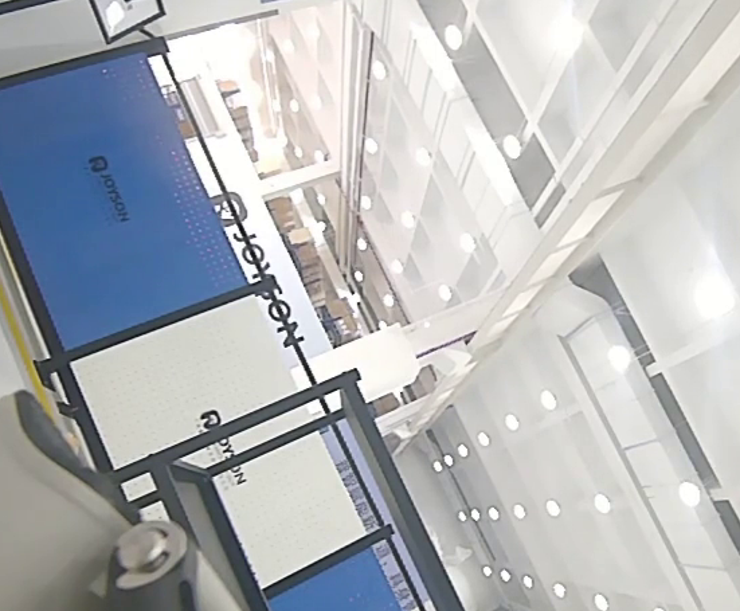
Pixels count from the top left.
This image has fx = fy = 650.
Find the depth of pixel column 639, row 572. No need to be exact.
603 centimetres.
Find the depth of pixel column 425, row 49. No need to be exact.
614 centimetres.
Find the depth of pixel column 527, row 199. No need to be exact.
626 centimetres.
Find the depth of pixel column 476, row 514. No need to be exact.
694 centimetres.
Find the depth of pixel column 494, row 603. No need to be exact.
664 centimetres.
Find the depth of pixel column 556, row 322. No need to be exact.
681 centimetres.
